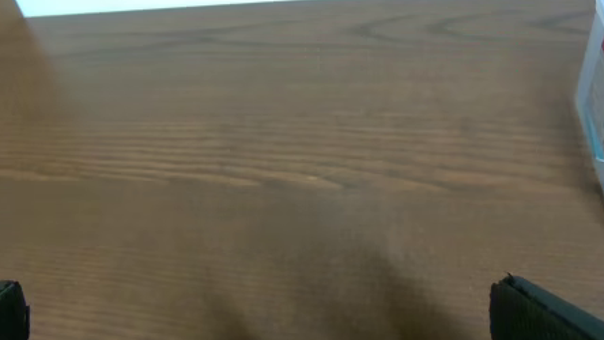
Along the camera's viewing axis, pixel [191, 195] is 341 millimeters out.
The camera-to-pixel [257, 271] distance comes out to 286 millimeters.
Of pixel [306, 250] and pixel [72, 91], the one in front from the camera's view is pixel [306, 250].
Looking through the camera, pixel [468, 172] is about 334 millimeters away.
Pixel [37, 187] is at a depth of 365 millimeters.
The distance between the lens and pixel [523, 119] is 371 millimeters.
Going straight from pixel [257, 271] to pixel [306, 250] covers 35 millimeters.
